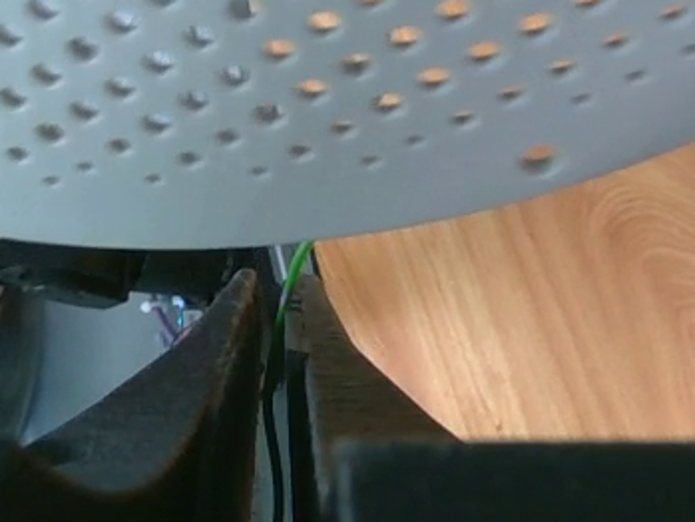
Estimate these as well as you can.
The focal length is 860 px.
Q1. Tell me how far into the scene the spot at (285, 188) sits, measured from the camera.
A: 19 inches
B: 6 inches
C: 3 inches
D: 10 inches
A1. C

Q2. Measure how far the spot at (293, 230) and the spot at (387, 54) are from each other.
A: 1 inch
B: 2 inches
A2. A

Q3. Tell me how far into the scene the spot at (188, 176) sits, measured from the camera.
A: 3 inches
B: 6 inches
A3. A

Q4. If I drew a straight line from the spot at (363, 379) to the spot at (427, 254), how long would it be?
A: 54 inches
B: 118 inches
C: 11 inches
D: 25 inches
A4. C

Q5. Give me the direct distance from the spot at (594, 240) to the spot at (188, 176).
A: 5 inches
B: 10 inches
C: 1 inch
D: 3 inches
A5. B

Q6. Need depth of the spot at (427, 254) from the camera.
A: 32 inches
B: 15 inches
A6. B

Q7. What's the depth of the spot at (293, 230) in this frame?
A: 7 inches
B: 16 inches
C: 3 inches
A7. C

